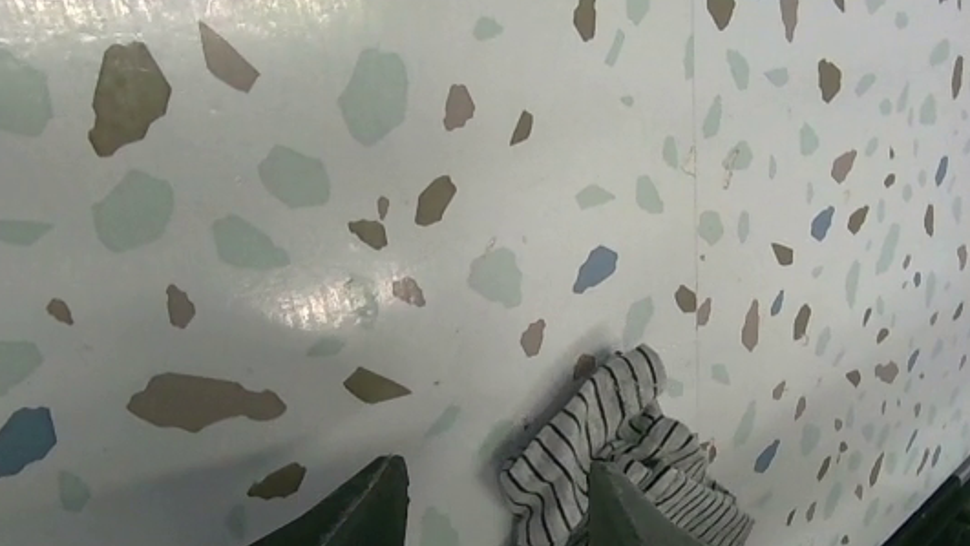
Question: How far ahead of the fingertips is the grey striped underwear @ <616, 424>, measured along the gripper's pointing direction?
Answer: About 5.3 centimeters.

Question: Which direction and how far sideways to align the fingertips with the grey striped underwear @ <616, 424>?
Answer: Should be 3.4 centimeters right.

